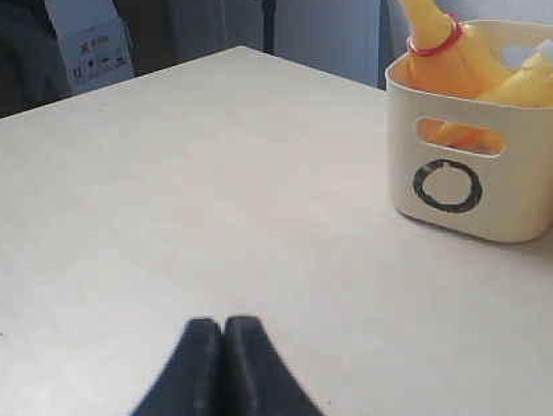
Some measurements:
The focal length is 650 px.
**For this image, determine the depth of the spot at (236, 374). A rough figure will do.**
9cm

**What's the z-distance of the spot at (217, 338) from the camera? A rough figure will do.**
11cm

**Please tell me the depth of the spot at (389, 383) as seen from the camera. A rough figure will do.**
49cm

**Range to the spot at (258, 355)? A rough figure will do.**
10cm

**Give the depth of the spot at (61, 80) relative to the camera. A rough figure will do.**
178cm

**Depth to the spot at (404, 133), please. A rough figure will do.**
64cm

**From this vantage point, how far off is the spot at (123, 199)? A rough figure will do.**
74cm

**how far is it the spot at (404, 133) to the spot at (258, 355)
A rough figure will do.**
57cm

